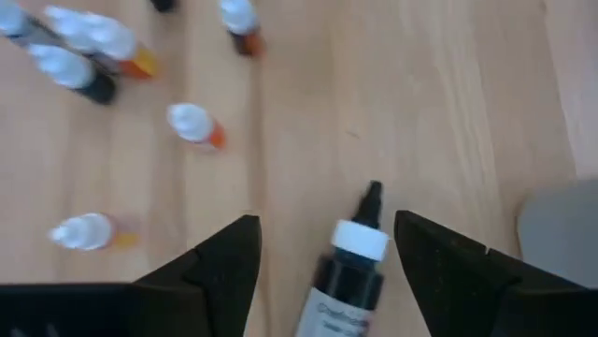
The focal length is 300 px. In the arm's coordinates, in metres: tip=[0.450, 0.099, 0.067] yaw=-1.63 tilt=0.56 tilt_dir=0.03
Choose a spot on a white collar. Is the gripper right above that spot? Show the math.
White collar: pixel (361, 241)
Where the gripper would land: (325, 225)
Gap right in the picture ~ 0.018 m
Gap up in the picture ~ -0.009 m
Picture right, in the arm's axes = (cos(yaw), sin(yaw)) = (cos(-1.63), sin(-1.63)) = (-0.059, -0.998)
Picture up, in the arm's axes = (-sin(yaw), cos(yaw)) = (0.998, -0.059)
Move = gap right * picture right + gap up * picture up = 0.018 * (-0.059, -0.998) + (-0.009) * (0.998, -0.059) = (-0.010, -0.017) m
New position = tip + move = (0.450, 0.099) + (-0.010, -0.017) = (0.440, 0.082) m
Length of the move = sqrt((-0.010)**2 + (-0.017)**2) = 0.01972 m
Lined up (within 0.02 m)? 0.01972 < 0.02, so yes
